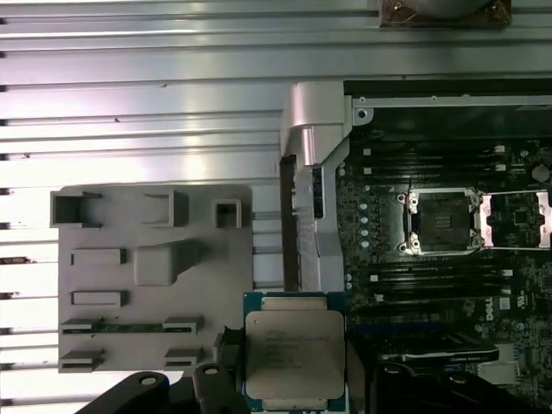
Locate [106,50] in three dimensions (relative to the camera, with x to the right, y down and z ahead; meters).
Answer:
(-0.199, -0.184, 0.403)

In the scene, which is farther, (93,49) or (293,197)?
(93,49)

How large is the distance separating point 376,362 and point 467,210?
1.064ft

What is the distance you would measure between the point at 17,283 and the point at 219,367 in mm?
392

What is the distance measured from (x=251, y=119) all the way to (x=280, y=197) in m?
0.100

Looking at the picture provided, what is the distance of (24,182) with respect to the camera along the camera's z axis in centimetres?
39.3

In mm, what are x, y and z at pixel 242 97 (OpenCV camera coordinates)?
(-39, -128, 406)

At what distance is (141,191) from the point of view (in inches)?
15.35

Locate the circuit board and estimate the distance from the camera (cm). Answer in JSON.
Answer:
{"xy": [449, 286], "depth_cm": 38.5}

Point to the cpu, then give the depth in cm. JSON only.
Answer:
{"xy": [293, 355], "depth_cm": 14.8}

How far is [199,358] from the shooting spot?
0.371 meters

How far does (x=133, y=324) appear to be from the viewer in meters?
0.385

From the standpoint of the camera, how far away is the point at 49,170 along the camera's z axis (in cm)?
39.4

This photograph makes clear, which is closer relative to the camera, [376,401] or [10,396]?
[376,401]

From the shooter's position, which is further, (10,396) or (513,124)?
(10,396)

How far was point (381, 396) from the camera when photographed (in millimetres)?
103

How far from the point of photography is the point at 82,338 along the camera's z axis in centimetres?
38.0

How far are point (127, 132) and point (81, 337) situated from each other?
0.782 ft

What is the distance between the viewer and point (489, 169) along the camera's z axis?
15.13 inches
